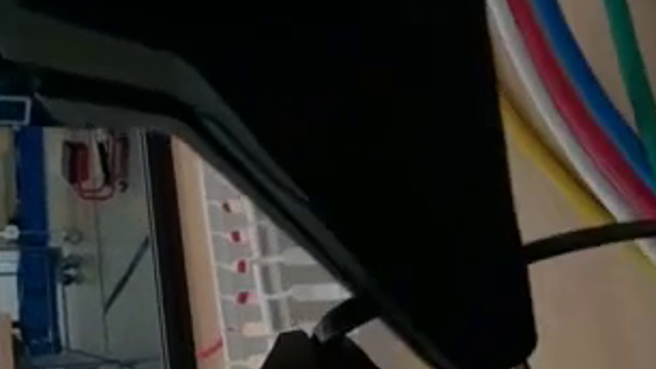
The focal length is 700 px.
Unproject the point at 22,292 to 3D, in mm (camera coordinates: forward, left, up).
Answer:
(3725, 1725, -607)

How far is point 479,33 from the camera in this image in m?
0.085

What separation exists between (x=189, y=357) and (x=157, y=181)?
5.32 inches

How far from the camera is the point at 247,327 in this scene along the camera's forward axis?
280mm

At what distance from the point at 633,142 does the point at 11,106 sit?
4.106m

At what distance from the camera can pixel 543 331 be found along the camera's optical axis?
0.188 m

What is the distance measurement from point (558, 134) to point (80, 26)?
127 mm

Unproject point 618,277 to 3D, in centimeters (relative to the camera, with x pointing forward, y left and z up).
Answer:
(16.9, -6.8, -2.2)

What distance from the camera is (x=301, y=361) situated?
0.300ft

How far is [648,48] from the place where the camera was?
16.6 centimetres

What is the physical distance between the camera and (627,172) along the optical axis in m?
0.156

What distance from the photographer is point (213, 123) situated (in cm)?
7.9

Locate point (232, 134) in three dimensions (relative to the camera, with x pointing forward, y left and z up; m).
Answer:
(0.078, 0.011, 0.006)

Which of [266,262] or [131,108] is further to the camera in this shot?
[266,262]

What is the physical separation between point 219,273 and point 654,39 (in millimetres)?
189

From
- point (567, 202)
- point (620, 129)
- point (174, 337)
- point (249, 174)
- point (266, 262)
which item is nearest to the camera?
point (249, 174)

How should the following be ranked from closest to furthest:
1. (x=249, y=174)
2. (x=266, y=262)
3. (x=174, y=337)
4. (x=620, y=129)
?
(x=249, y=174), (x=620, y=129), (x=266, y=262), (x=174, y=337)

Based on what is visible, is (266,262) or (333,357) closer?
(333,357)

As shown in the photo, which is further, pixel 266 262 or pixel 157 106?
pixel 266 262

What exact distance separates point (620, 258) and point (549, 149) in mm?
34

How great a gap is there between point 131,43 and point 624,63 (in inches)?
4.98

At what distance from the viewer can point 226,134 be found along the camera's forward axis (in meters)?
0.079

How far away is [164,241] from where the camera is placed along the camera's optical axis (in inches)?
19.48
